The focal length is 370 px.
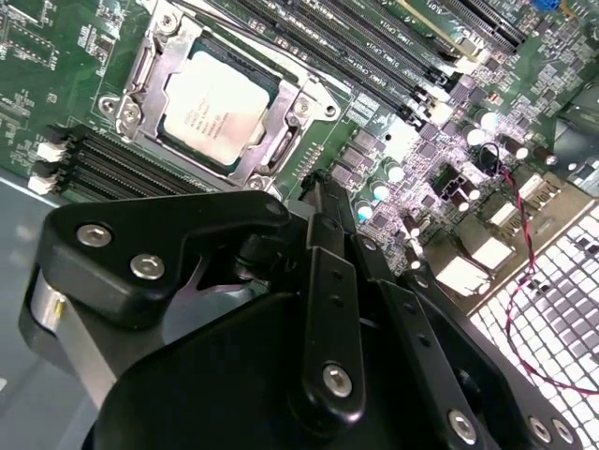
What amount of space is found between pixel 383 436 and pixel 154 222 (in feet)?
0.212

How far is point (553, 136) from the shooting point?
18.6 centimetres

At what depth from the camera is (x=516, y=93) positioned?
6.95 inches

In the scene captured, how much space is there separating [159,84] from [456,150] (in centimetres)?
15.0

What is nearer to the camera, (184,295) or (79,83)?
(184,295)

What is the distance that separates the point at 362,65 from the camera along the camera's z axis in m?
0.170

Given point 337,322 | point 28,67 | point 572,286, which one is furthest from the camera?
point 28,67

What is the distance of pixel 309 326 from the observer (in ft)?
0.239

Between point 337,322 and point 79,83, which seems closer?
point 337,322

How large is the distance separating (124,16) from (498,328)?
0.744ft

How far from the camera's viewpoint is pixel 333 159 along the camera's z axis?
195 millimetres

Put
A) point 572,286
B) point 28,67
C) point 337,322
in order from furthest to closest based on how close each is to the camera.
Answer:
1. point 28,67
2. point 572,286
3. point 337,322

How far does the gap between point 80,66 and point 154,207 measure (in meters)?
0.131

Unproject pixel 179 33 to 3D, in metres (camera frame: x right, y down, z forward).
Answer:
(-0.052, -0.083, 0.161)

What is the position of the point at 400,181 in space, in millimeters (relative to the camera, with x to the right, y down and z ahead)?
(55, -22, 200)

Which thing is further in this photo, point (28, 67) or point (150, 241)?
point (28, 67)

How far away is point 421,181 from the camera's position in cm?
20.0

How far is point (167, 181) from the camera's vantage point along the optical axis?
20.1cm

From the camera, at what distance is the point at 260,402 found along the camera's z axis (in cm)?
6.3

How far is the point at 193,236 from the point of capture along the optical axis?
3.49 inches

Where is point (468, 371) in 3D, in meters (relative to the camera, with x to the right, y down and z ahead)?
(0.046, 0.040, 0.099)

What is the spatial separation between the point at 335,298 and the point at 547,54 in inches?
6.45
